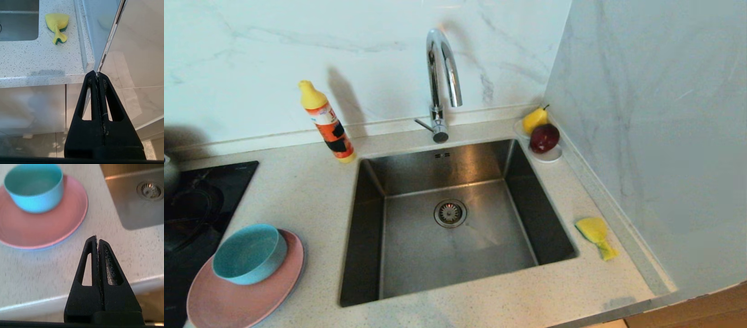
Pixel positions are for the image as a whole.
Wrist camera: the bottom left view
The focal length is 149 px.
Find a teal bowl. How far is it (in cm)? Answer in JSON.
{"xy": [34, 186], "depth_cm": 32.9}
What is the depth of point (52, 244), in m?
0.27
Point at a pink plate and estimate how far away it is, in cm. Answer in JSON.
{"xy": [15, 230], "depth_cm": 28.2}
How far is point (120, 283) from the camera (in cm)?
9.0
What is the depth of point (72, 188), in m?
0.31
